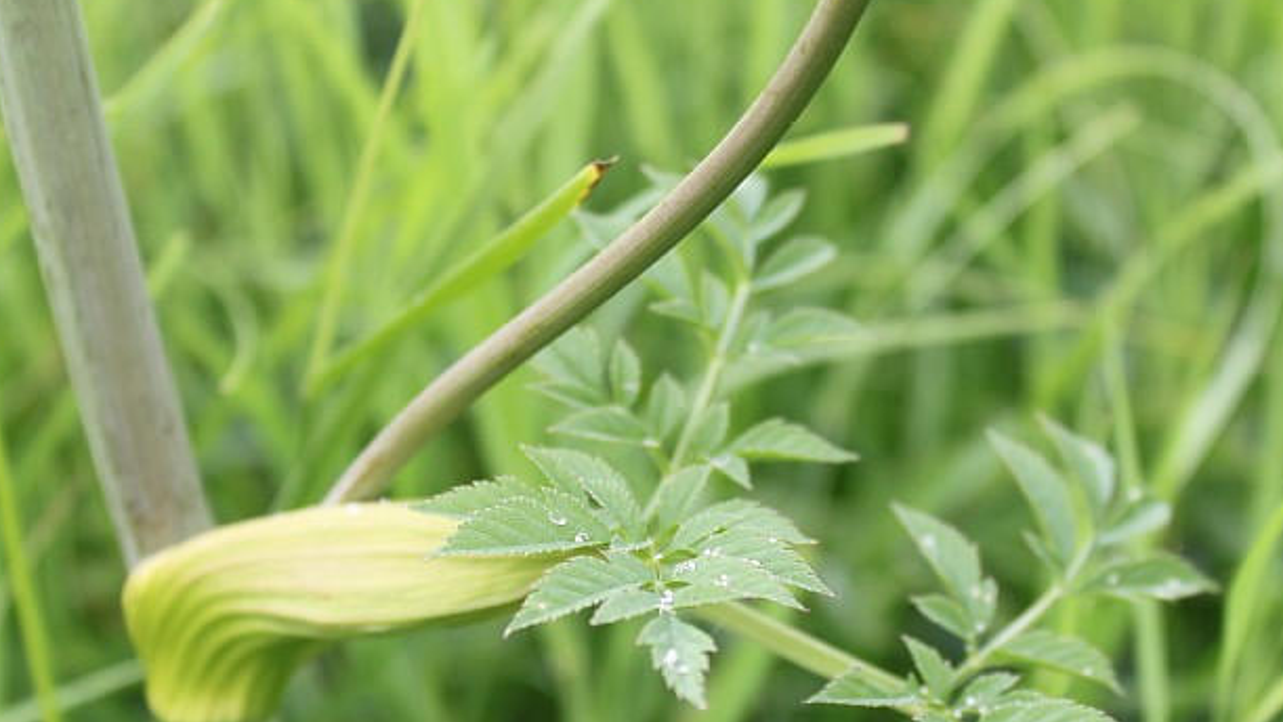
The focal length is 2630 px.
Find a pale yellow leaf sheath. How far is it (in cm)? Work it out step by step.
Position in the image: (297, 603)
Edge pixels: (137, 645), (553, 557)
Size in the image = sqrt((553 - 137)^2 + (645 - 557)^2) = 425 px
Real size: about 5.0 cm
Distance = focal length * real size / size in the image = 2630 * 5.0 / 425 = 30.9 cm
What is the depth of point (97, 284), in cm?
31.1
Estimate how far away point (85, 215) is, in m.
0.307
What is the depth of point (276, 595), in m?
0.308
